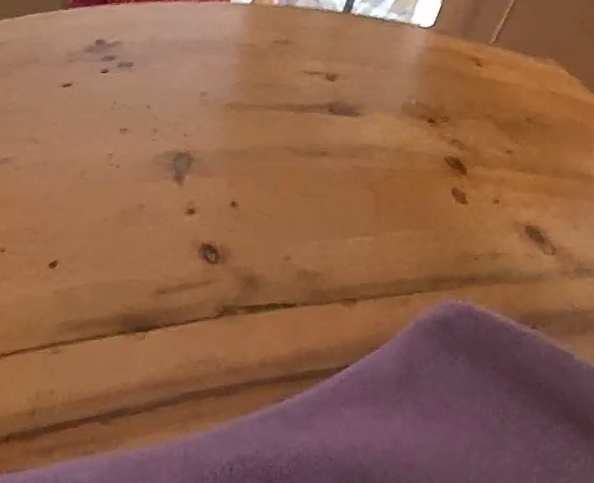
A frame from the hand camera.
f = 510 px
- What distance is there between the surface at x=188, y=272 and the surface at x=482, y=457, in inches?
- 4.9 inches
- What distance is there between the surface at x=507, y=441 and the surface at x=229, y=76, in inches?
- 10.9 inches
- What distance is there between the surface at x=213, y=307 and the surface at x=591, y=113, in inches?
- 18.8 inches
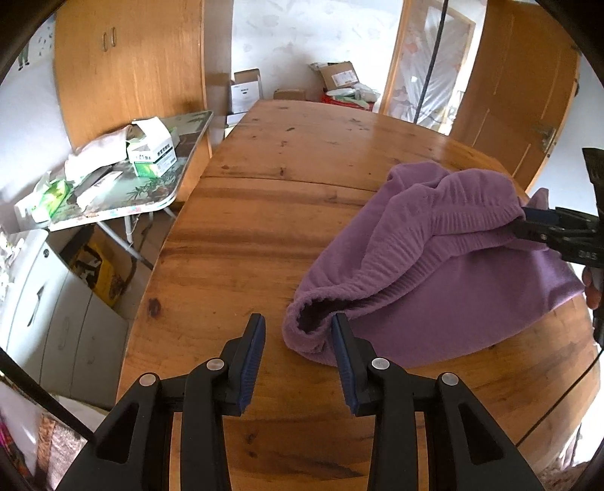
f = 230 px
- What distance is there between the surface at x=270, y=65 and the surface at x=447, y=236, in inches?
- 56.1 inches
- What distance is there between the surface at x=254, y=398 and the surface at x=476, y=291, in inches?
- 8.0 inches
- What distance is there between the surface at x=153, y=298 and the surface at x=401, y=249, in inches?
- 7.5 inches
